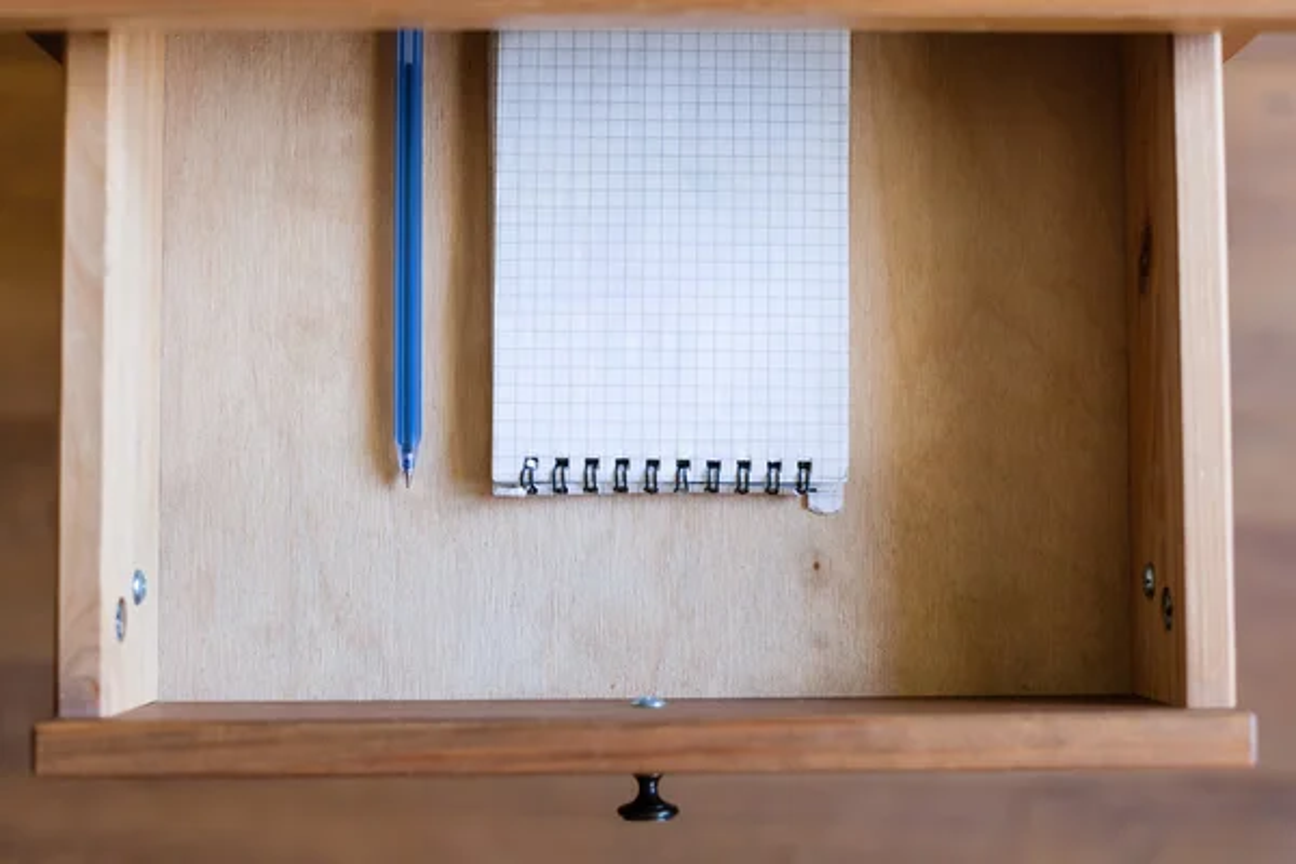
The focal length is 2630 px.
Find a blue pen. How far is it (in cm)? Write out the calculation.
Location: (407, 251)
Edges: (407, 484), (411, 31)
Size in the image = √((411 - 407)² + (484 - 31)²) = 453 px
True size ≈ 13.3 cm
Distance = focal length · true size / size in the image = 2630 · 13.3 / 453 = 77.2 cm
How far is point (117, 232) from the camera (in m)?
0.726
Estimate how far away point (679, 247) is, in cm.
76.8
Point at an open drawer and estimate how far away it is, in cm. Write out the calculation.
Location: (599, 601)
Edges: (63, 446), (1221, 437)
Size in the image = √((1221 - 63)² + (446 - 437)²) = 1158 px
True size ≈ 34.0 cm
Distance = focal length · true size / size in the image = 2630 · 34.0 / 1158 = 77.2 cm
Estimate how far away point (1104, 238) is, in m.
0.777
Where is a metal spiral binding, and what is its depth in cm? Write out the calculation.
Location: (655, 474)
Edges: (519, 476), (811, 478)
Size in the image = √((811 - 519)² + (478 - 476)²) = 292 px
True size ≈ 8.5 cm
Distance = focal length · true size / size in the image = 2630 · 8.5 / 292 = 76.6 cm
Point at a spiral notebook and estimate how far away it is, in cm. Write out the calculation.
Location: (670, 262)
Edges: (670, 33), (670, 495)
Size in the image = 495 - 33 = 462 px
True size ≈ 13.5 cm
Distance = focal length · true size / size in the image = 2630 · 13.5 / 462 = 76.9 cm
